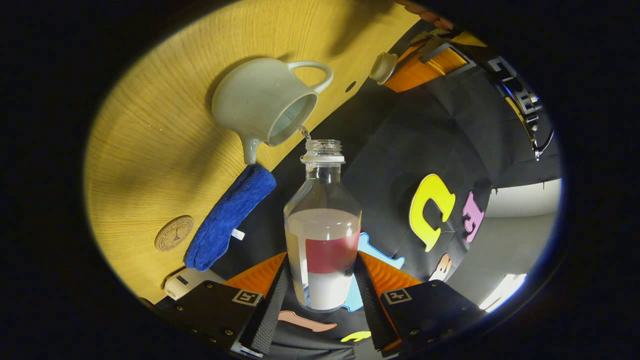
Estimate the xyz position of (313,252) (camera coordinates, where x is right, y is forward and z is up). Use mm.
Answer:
(-5, 96, -51)

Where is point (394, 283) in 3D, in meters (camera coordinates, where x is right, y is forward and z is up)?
(0.048, 0.076, -0.073)

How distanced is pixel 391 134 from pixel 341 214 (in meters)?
0.563

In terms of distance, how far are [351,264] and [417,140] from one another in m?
0.651

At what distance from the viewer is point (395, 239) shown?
1.653 ft

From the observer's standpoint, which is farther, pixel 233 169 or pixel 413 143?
pixel 413 143

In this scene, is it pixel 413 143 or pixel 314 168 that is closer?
pixel 314 168

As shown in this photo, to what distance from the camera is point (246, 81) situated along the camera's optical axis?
8.6 centimetres

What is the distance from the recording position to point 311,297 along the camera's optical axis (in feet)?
0.352

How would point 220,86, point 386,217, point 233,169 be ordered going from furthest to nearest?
1. point 386,217
2. point 233,169
3. point 220,86

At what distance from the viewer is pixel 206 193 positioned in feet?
0.732

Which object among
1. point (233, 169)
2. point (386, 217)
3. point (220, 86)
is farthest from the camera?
point (386, 217)

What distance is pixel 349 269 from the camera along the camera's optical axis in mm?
110

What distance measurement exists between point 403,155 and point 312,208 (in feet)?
1.866

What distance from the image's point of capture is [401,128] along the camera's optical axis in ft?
1.798

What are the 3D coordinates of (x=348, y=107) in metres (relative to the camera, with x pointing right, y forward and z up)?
(0.104, 0.535, 0.331)

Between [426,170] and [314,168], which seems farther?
[426,170]

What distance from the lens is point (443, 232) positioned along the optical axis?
22.16 inches

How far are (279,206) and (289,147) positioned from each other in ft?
0.672

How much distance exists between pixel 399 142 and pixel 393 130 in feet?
0.199

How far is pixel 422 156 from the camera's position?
55.4 centimetres

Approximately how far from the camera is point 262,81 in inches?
3.49

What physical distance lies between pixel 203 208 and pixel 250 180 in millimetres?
121
